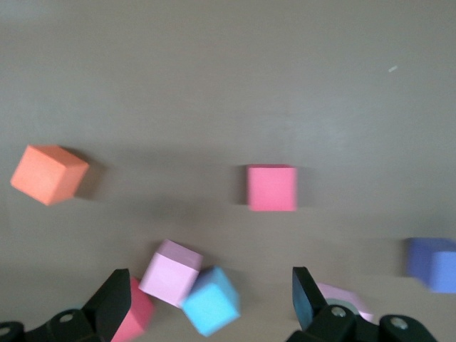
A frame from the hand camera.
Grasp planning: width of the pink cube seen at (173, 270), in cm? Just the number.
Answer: 6.7
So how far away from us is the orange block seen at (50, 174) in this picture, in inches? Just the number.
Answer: 14.8
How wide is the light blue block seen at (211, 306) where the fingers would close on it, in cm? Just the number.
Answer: 8.1
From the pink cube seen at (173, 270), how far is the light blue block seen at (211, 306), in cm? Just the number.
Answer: 7.5
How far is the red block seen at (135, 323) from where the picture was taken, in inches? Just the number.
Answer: 15.7
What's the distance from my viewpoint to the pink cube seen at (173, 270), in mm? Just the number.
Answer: 390
